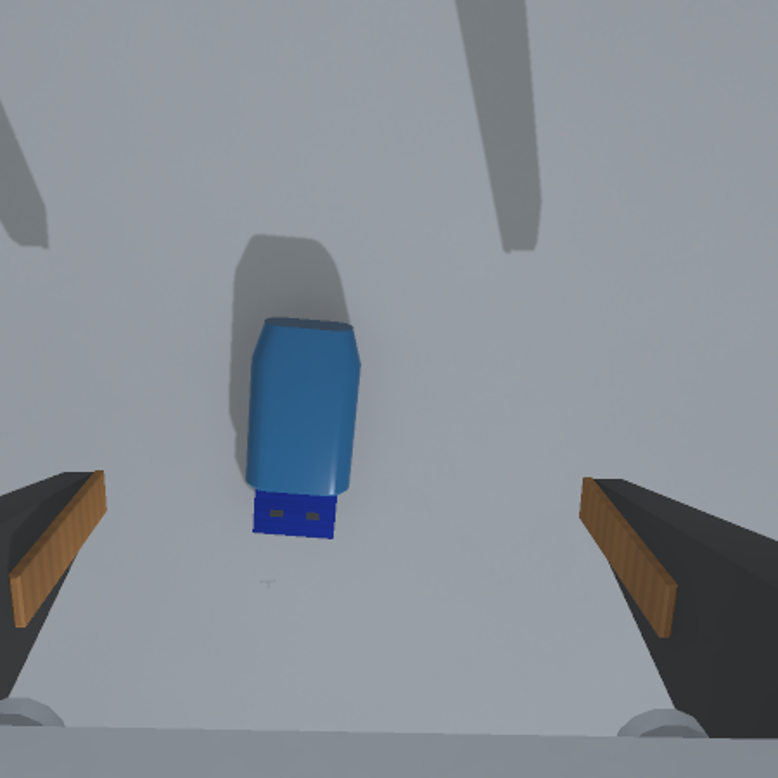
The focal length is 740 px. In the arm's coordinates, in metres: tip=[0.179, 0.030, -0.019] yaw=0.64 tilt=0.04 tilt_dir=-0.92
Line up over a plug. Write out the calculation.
Plug: pixel (301, 424)
Going straight down, the gripper lands at: (342, 460)
Gap right in the image ~ -0.007 m
Gap up in the image ~ 0.006 m
Image right, in the arm's axes = (cos(yaw), sin(yaw)) = (cos(0.64), sin(0.64)) = (0.802, 0.597)
Image up, in the arm's axes = (-sin(yaw), cos(yaw)) = (-0.597, 0.802)
Move = gap right * image right + gap up * image up = -0.007 * (0.802, 0.597) + 0.006 * (-0.597, 0.802) = (-0.009, 0.001) m
New position = tip + move = (0.179, 0.030) + (-0.009, 0.001) = (0.170, 0.031) m
Distance to move = sqrt((-0.009)**2 + 0.001**2) = 0.009 m
Lined up before moving (within 0.02 m)? 0.009 < 0.02, so yes
